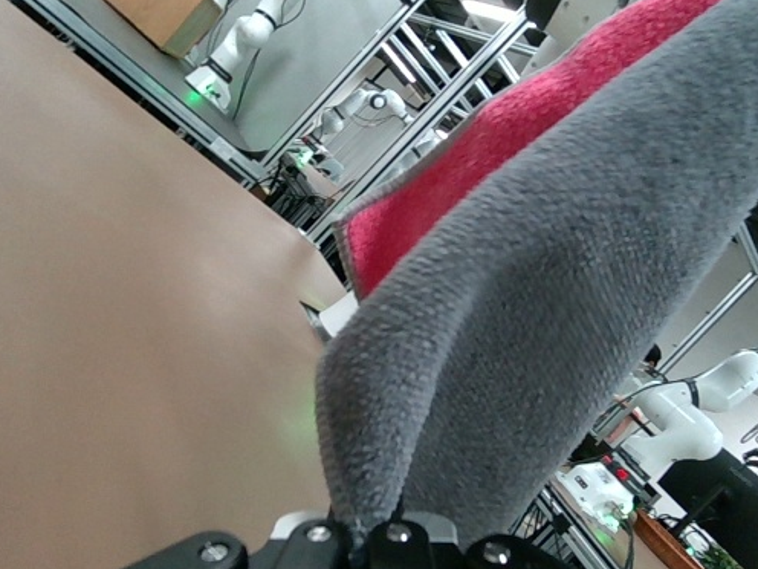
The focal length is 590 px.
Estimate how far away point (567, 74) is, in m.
0.168
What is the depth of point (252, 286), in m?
0.886
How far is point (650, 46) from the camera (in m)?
0.159
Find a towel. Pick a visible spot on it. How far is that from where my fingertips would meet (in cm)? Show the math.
Where the fingertips would meet: pixel (372, 486), depth ≈ 16.4 cm
Towel: pixel (604, 239), depth ≈ 14.2 cm
Ahead = object depth − fingertip depth = 14.2 − 16.4 = -2.2 cm
Right of the fingertips ≈ 5.7 cm
Down from the fingertips ≈ -6.8 cm
Total distance = √(ahead² + right² + down²) = √((-2.2)² + 5.7² + (-6.8)²) = 9.1 cm
